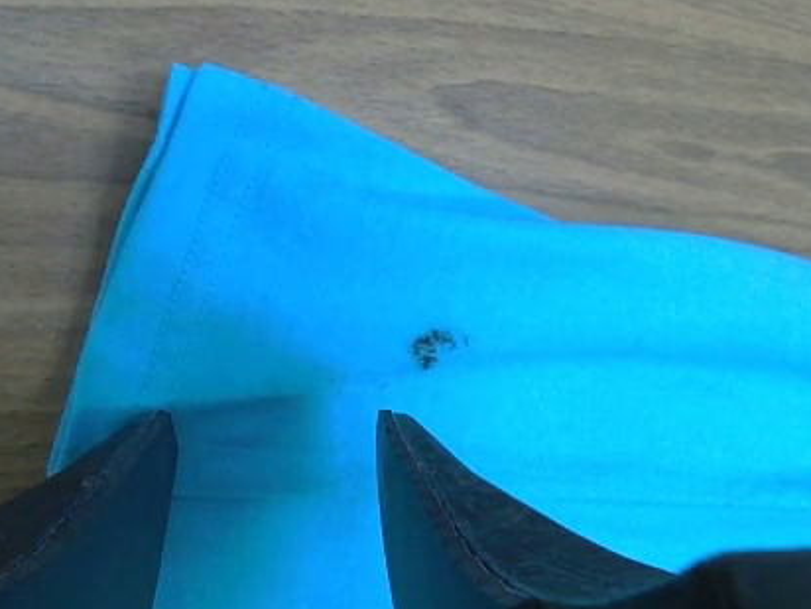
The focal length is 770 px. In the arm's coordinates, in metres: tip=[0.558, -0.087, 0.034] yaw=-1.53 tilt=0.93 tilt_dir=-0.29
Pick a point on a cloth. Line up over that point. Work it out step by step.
Cloth: pixel (687, 399)
Spot straight below the gripper: (254, 419)
Gap right in the picture ≈ 0.123 m
Gap up in the picture ≈ -0.001 m
Picture right, in the arm's axes = (cos(yaw), sin(yaw)) = (cos(-1.53), sin(-1.53)) = (0.041, -0.999)
Picture up, in the arm's axes = (-sin(yaw), cos(yaw)) = (0.999, 0.041)
Move = gap right × picture right + gap up × picture up = 0.123 × (0.041, -0.999) + (-0.001) × (0.999, 0.041) = (0.004, -0.123) m
Goal = tip + move = (0.558, -0.087) + (0.004, -0.123) = (0.562, -0.210) m
Length of the move = √(0.004² + (-0.123)²) = 0.123 m
Lined up to begin with (within 0.02 m)? 0.123 ≥ 0.02, so no
